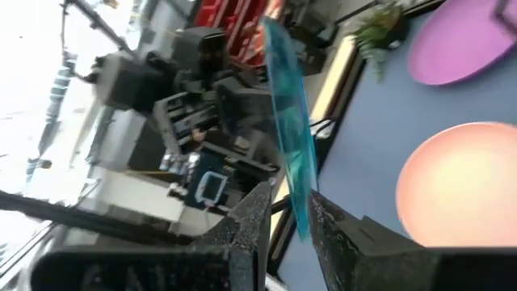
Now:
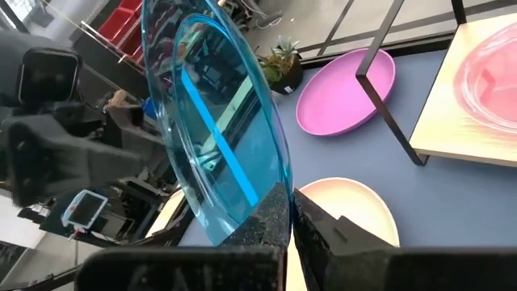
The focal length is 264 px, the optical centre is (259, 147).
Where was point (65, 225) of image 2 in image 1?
[198, 201]
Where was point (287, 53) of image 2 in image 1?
[391, 7]
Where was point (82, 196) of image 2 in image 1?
[207, 176]
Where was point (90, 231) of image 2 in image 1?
[218, 205]
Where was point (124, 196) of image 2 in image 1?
[237, 174]
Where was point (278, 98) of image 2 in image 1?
[383, 56]
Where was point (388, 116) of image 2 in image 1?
out of view
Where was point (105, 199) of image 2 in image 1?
[225, 178]
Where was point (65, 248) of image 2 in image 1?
[199, 220]
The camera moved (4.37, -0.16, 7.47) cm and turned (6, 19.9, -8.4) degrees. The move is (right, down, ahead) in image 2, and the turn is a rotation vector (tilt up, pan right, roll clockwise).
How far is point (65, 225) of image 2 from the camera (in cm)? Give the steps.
Same point in image 1: (198, 201)
Lens distortion: small
Without the rotation = (198, 201) rotated by (-6, -19.9, 8.4) degrees = (73, 223)
Shift in x = 73 - 65 = 8 px, too small to triangulate
Estimated depth ≈ 217.9 cm
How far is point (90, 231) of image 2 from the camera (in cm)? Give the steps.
Same point in image 1: (218, 205)
Lens distortion: small
Without the rotation = (218, 205) rotated by (-6, -19.9, 8.4) degrees = (99, 230)
Shift in x = 99 - 90 = 9 px, too small to triangulate
Estimated depth ≈ 235.8 cm
